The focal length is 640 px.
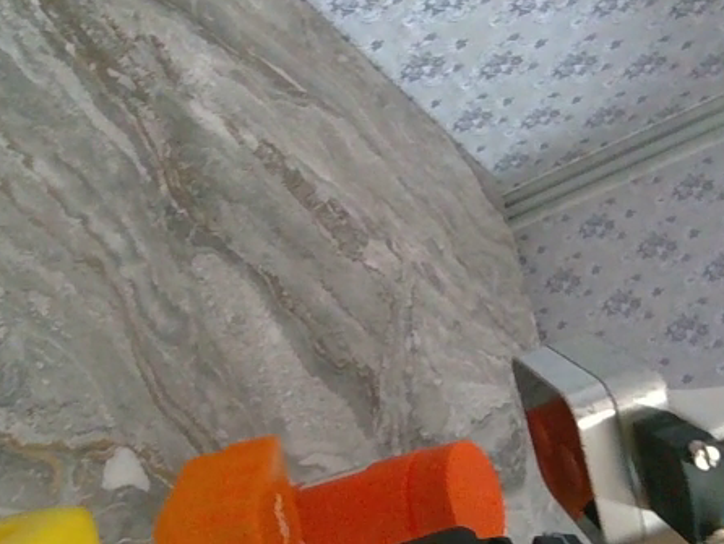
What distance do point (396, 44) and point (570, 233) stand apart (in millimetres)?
380

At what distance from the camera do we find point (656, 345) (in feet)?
2.471

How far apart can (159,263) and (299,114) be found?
213mm

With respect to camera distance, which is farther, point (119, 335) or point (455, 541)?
point (119, 335)

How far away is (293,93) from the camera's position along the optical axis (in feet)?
1.628

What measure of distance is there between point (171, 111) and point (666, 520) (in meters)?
0.332

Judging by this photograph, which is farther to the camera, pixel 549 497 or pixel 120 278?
pixel 549 497

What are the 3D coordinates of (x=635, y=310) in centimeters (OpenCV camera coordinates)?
(34.6, 4.9, 78.2)

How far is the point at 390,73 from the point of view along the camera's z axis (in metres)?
0.679

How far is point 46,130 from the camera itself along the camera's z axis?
29.7cm

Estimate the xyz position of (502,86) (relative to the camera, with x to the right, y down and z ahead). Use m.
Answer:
(0.159, -0.208, 0.720)

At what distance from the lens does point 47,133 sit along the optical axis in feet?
0.976

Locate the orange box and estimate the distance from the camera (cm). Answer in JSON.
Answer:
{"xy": [224, 536], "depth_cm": 11.6}

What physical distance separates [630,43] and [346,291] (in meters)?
0.461

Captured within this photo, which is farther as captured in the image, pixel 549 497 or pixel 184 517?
pixel 549 497

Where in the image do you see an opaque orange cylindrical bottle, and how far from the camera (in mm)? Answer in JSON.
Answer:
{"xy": [403, 500], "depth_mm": 262}

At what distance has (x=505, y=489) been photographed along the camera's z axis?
1.791ft

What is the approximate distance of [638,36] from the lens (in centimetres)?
67.7

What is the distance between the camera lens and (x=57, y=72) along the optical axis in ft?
1.036
